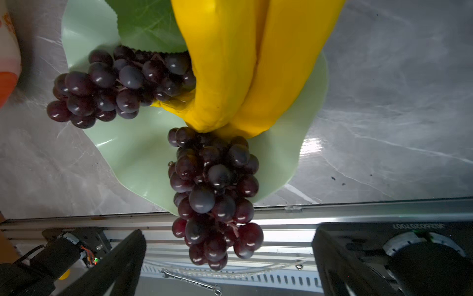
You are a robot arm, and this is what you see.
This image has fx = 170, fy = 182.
Question: Which way is the yellow fruit at (x=299, y=24) from the fingertips, left or right, and how far?
Answer: 3.0cm right.

Question: What's the image-vertical offset of the yellow fruit at (x=299, y=24) from the gripper's line in the wrist camera?
Answer: 9.8cm up.

Question: how far forward must the claw go to be level with the yellow fruit at (x=299, y=24)
Answer: 2.1cm.

